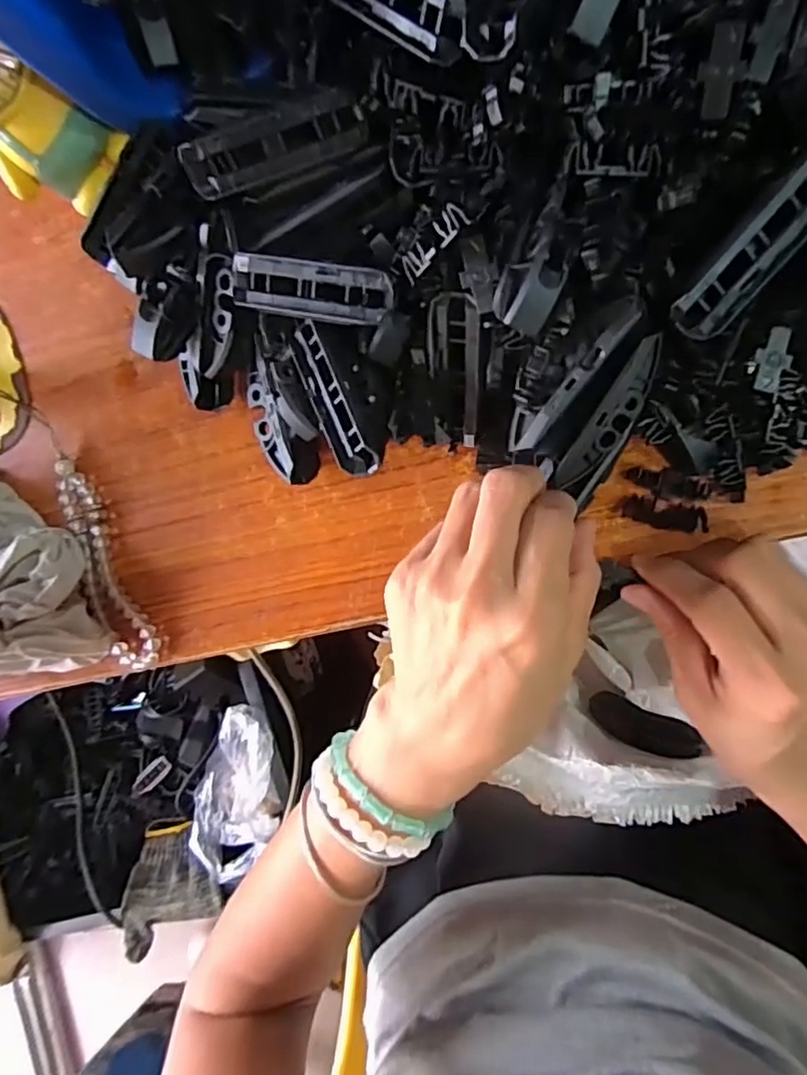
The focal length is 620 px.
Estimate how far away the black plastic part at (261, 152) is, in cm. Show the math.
Edges: (186, 176), (363, 116)
Actual size ≈ 7.4 cm
Size in the image = √((363 - 186)² + (176 - 116)²) = 187 px
Distance = focal length × actual size / size in the image = 620 × 7.4 / 187 = 24.5 cm
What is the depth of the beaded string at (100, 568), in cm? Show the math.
Edges: (58, 458), (146, 670)
Actual size ≈ 12.0 cm
Size in the image = √((146 - 58)² + (670 - 458)²) = 230 px
Distance = focal length × actual size / size in the image = 620 × 12.0 / 230 = 32.3 cm
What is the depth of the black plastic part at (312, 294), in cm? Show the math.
Edges: (231, 280), (394, 301)
Actual size ≈ 6.7 cm
Size in the image = √((394 - 231)² + (301 - 280)²) = 164 px
Distance = focal length × actual size / size in the image = 620 × 6.7 / 164 = 25.3 cm
